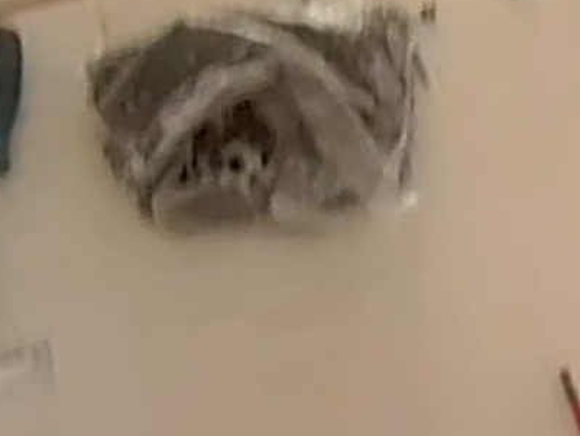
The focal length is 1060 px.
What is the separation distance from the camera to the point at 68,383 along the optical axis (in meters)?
0.783

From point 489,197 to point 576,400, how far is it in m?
0.155

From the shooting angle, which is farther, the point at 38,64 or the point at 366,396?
the point at 38,64

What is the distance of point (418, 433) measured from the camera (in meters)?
0.709

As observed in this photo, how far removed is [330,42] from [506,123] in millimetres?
139

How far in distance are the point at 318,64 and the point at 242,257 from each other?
145 millimetres

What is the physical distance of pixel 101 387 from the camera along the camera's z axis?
2.549 ft

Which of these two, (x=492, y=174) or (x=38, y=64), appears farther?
(x=38, y=64)

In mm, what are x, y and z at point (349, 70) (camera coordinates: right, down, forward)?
(42, -104, 755)

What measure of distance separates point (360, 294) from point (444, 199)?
0.092 m

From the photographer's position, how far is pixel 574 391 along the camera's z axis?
70.3cm

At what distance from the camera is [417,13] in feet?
2.612

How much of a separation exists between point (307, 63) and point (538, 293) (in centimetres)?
22.9

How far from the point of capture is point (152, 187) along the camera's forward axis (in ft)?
2.565

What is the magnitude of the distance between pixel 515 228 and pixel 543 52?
140mm

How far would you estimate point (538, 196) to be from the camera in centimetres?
74.2

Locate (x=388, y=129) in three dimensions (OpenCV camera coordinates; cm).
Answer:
(6.8, -6.1, 74.0)

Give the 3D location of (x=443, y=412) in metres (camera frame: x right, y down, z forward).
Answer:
(0.103, 0.131, 0.711)

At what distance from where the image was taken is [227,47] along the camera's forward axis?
823mm

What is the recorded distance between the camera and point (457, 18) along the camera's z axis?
0.795 m
